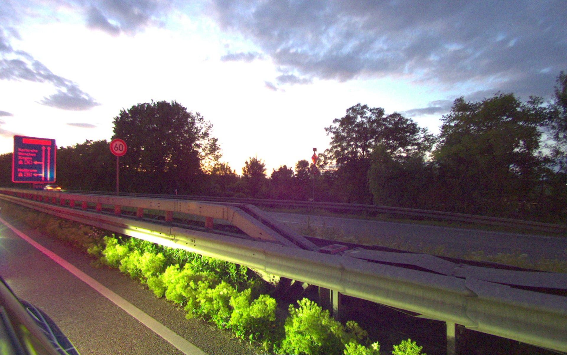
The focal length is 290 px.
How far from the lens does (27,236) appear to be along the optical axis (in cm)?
847

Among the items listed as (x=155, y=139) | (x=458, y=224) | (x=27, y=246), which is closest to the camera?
(x=27, y=246)

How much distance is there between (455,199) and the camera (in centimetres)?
1606

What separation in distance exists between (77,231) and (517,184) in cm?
1759

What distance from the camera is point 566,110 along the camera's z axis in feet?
42.9

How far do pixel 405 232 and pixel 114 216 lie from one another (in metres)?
9.34

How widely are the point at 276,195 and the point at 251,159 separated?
664 centimetres

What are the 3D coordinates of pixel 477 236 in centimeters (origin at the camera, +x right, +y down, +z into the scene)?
(676, 199, 1006)

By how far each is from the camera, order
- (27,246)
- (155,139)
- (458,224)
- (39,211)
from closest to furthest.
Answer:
(27,246) → (39,211) → (458,224) → (155,139)

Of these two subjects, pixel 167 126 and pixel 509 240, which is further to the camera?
pixel 167 126

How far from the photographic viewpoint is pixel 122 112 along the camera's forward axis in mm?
37799

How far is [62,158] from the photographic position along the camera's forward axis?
199ft

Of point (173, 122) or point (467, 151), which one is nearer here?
point (467, 151)

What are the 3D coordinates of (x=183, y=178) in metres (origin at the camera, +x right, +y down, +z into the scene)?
(-11.47, 0.26, 35.42)

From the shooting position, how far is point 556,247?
8021mm

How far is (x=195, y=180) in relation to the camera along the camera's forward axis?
122ft

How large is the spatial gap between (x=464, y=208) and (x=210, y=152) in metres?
27.2

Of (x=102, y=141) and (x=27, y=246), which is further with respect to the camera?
(x=102, y=141)

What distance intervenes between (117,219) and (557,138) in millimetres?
16219

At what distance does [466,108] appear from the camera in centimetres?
1503

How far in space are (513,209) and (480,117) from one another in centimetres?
455

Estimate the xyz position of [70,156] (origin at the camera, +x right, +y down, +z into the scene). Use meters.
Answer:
(-43.92, -4.17, 61.91)

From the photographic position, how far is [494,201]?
50.5ft
